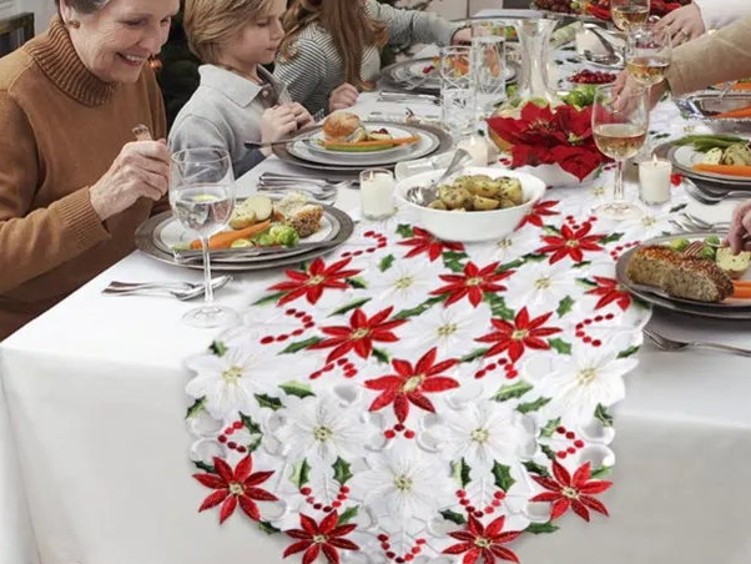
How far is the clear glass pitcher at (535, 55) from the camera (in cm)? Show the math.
Edge pixels: (537, 17), (541, 102)
Physical span ≈ 16.4 cm
Span in pixels = sqrt((541 - 537)^2 + (102 - 17)^2) = 85 px
Focal length ≈ 1480 px
Distance = focal length * physical span / span in pixels = 1480 * 16.4 / 85 = 285.6 cm
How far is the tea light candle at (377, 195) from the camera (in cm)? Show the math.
Edge pixels: (377, 169), (377, 221)
Physical span ≈ 7.6 cm
Span in pixels = 221 - 169 = 52 px
Distance = focal length * physical span / span in pixels = 1480 * 7.6 / 52 = 216.3 cm
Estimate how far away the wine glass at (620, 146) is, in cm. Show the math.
Edge pixels: (627, 90), (616, 219)
Physical span ≈ 18.7 cm
Span in pixels = sqrt((627 - 616)^2 + (219 - 90)^2) = 129 px
Distance = focal length * physical span / span in pixels = 1480 * 18.7 / 129 = 214.5 cm
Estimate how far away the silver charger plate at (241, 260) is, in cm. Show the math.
Edge pixels: (135, 242), (349, 237)
Physical span ≈ 28.7 cm
Span in pixels = sqrt((349 - 135)^2 + (242 - 237)^2) = 214 px
Distance = focal length * physical span / span in pixels = 1480 * 28.7 / 214 = 198.5 cm
